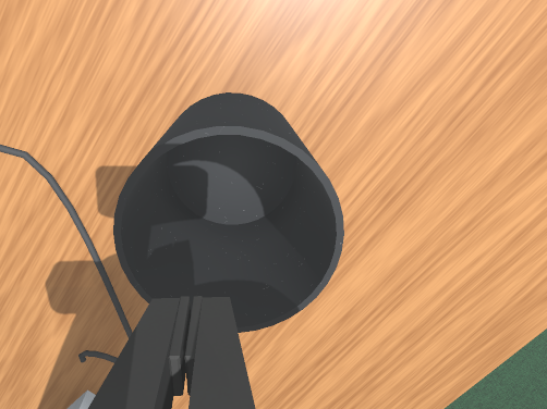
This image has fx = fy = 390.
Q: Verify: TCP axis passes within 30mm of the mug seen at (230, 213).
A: No
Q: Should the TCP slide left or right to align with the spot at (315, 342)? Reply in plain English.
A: Aligning the TCP with the spot at (315, 342) requires a shift to the right.
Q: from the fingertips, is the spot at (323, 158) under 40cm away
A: Yes
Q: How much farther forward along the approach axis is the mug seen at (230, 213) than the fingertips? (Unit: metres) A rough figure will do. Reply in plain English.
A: Counting only the direction the gripper points, the mug seen at (230, 213) is ahead of the jaw tips by 0.17m.
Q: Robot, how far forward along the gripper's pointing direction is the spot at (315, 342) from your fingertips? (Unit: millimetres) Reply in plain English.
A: Moving straight along its axis, the tool tip reaches the level of the spot at (315, 342) after 174mm.
